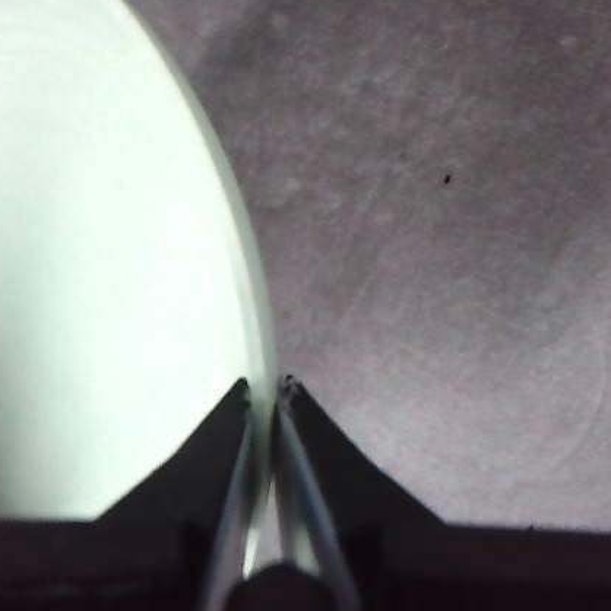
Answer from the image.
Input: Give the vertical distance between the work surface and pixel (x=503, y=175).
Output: 0.0 cm
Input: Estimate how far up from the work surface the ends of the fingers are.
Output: 19.7 cm
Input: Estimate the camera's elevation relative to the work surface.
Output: 32.2 cm
